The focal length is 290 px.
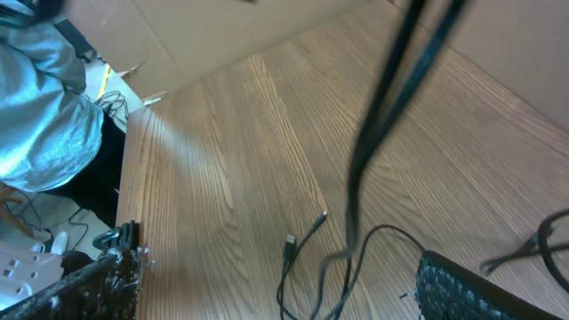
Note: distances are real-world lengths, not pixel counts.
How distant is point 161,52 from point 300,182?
526 millimetres

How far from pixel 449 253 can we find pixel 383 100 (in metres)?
0.316

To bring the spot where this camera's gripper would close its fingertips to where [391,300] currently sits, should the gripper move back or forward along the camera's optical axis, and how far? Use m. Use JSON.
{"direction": "forward", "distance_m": 0.284}

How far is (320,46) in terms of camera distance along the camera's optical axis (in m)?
0.755

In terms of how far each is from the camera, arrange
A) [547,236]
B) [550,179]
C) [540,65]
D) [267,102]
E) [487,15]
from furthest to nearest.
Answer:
[267,102] > [487,15] > [540,65] > [550,179] > [547,236]

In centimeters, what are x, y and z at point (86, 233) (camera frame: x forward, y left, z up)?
(185.6, 126.9, -48.7)

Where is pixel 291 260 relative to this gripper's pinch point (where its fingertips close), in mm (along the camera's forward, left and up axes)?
(356, -15, -126)

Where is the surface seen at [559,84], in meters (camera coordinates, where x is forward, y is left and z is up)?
(0.421, -0.408, 0.109)

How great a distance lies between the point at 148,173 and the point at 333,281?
482mm

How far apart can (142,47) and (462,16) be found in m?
0.726

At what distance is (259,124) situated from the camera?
2.142ft

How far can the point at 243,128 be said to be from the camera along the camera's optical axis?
2.167 ft

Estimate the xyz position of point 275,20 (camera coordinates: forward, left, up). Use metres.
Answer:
(0.785, 0.019, 0.378)

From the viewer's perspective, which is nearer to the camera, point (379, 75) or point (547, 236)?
point (547, 236)

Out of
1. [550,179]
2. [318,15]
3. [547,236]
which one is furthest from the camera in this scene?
[318,15]

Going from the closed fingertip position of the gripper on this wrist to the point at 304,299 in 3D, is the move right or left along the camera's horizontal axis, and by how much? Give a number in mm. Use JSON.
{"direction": "right", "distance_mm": 33}

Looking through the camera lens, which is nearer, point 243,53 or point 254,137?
point 254,137

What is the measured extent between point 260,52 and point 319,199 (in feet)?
1.694

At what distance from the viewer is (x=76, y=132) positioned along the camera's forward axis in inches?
34.16

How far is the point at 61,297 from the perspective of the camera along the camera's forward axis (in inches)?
2.48

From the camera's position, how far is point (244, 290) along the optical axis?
17.55 inches

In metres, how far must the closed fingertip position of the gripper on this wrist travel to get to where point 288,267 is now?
0.376

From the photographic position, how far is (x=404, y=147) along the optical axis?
0.506 meters

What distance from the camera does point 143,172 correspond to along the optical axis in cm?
67.9

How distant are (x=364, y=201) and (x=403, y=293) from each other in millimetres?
145

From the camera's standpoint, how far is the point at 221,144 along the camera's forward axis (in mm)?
652

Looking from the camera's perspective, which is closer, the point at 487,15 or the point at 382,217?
the point at 382,217
